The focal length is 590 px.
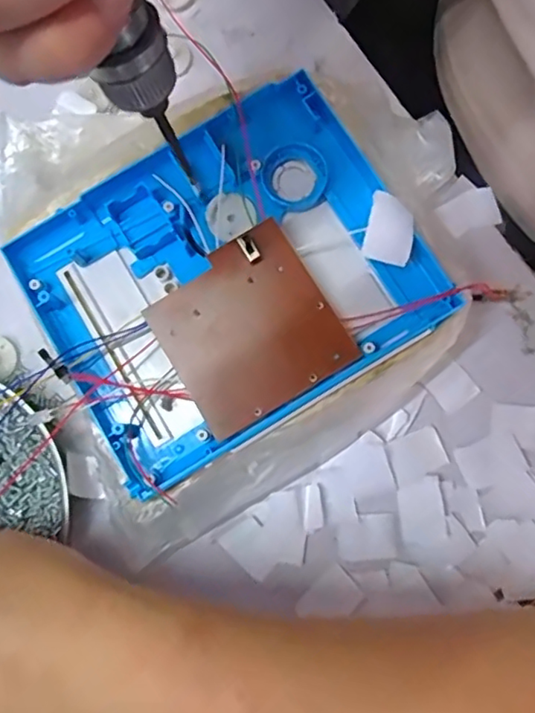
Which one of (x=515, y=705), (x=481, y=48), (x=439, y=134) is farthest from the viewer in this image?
(x=481, y=48)

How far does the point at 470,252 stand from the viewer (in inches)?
11.90

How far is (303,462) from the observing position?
0.266 m

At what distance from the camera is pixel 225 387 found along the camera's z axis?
10.15 inches

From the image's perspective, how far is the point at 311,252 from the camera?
0.275 meters

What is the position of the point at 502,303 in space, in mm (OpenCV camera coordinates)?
(118, -27, 299)

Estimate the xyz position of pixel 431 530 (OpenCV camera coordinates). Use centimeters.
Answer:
(7.6, 8.1, 28.0)

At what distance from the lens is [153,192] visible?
0.898 ft

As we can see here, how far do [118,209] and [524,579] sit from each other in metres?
0.254

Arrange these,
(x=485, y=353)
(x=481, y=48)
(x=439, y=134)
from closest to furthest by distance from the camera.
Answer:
(x=439, y=134), (x=485, y=353), (x=481, y=48)

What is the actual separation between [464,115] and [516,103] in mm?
36

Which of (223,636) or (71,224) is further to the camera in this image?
(71,224)

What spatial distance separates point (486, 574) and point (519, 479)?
46 millimetres

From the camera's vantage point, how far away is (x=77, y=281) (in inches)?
10.77

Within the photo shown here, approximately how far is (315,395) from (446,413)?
0.077 meters

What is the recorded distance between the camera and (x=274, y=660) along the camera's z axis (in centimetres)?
16.6

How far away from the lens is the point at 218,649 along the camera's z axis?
0.548 ft

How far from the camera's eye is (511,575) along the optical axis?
27.7 cm

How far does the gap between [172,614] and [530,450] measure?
19.3cm

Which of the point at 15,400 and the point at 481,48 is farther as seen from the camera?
the point at 481,48

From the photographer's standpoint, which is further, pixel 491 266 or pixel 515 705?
pixel 491 266

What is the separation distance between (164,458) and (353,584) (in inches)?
4.17

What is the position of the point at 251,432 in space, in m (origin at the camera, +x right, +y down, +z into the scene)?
(-0.007, 0.032, 0.253)
